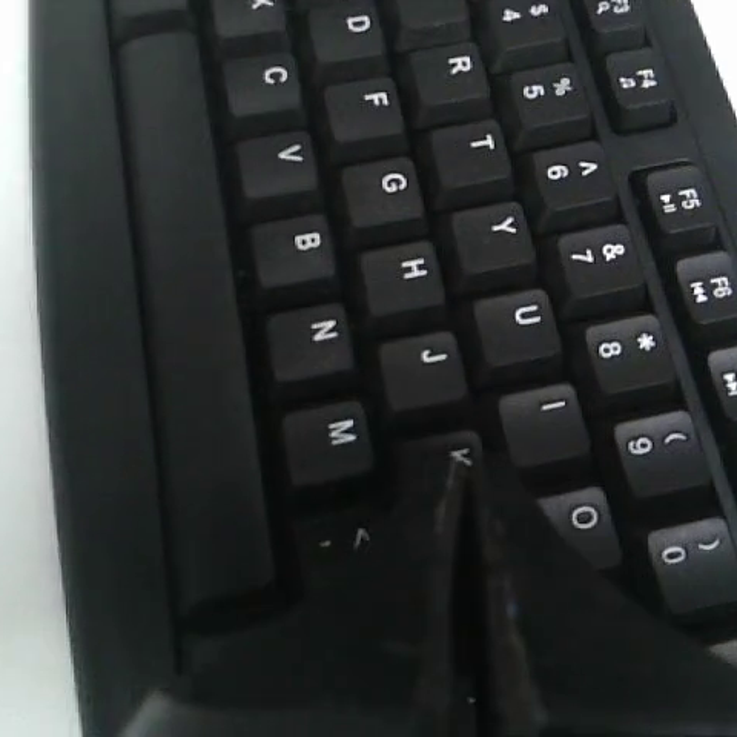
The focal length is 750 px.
Measured from the camera, the keyboard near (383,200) is 14.7 centimeters away.
In the gripper's camera frame, the direction toward the keyboard is up.
Measured sideways from the fingers, the position of the keyboard is 1.5 centimeters to the left.
